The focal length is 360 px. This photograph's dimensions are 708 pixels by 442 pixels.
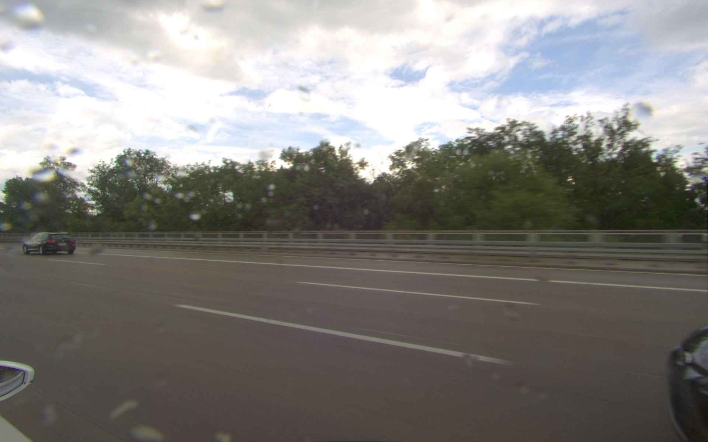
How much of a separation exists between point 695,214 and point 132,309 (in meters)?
47.3

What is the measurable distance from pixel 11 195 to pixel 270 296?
7618cm

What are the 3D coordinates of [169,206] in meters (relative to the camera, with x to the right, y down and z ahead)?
(-20.93, -2.27, 40.84)

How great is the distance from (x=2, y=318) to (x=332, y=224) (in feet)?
115

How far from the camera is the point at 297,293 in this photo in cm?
866

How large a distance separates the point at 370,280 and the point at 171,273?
7.15 m

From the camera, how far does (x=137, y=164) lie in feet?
248

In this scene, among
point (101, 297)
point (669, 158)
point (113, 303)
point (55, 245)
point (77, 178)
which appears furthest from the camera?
point (77, 178)

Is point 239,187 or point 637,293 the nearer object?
point 637,293

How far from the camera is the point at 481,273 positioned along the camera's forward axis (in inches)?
487

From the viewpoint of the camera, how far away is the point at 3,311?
272 inches

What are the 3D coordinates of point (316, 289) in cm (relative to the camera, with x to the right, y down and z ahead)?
(-96, 152, 925)

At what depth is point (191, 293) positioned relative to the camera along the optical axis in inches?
346

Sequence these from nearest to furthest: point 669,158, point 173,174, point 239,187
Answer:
1. point 239,187
2. point 669,158
3. point 173,174

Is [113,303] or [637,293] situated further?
[637,293]

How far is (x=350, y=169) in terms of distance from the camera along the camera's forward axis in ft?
128

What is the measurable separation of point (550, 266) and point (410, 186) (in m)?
24.8

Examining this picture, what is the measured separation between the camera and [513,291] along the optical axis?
8805 mm

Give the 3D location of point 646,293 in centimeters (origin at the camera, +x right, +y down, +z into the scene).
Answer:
(704, 152, 870)

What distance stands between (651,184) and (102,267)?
52834 millimetres

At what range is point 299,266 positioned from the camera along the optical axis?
15.1 metres

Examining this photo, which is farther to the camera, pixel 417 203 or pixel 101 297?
pixel 417 203

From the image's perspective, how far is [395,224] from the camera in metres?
34.1
